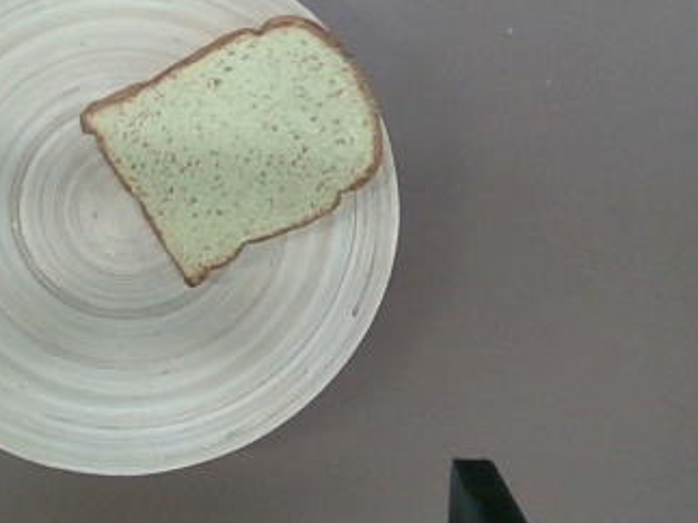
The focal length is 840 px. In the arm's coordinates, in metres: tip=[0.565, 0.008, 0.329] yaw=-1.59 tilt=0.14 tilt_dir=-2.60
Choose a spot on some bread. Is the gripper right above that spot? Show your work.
Bread: pixel (245, 139)
Going straight down, the gripper lands at: (198, 160)
Error right in the picture: about 0.025 m
Error up in the picture: about 0.012 m
Picture right, in the arm's axes = (cos(yaw), sin(yaw)) = (cos(-1.59), sin(-1.59)) = (-0.019, -1.000)
Picture up, in the arm's axes = (-sin(yaw), cos(yaw)) = (1.000, -0.019)
Move = error right * picture right + error up * picture up = 0.025 * (-0.019, -1.000) + 0.012 * (1.000, -0.019) = (0.012, -0.025) m
Goal = tip + move = (0.565, 0.008) + (0.012, -0.025) = (0.577, -0.017) m
Distance to move = sqrt(0.012^2 + (-0.025)^2) = 0.028 m
Lined up (within 0.02 m)? 0.028 >= 0.02, so no
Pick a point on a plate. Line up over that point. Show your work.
Plate: pixel (20, 290)
Going straight down, the gripper lands at: (198, 160)
Error right in the picture: about -0.106 m
Error up in the picture: about -0.078 m
Picture right, in the arm's axes = (cos(yaw), sin(yaw)) = (cos(-1.59), sin(-1.59)) = (-0.019, -1.000)
Picture up, in the arm's axes = (-sin(yaw), cos(yaw)) = (1.000, -0.019)
Move = error right * picture right + error up * picture up = -0.106 * (-0.019, -1.000) + (-0.078) * (1.000, -0.019) = (-0.076, 0.107) m
Goal = tip + move = (0.565, 0.008) + (-0.076, 0.107) = (0.489, 0.115) m
Distance to move = sqrt((-0.076)^2 + 0.107^2) = 0.131 m
Lined up to begin with (within 0.02 m)? 0.131 >= 0.02, so no
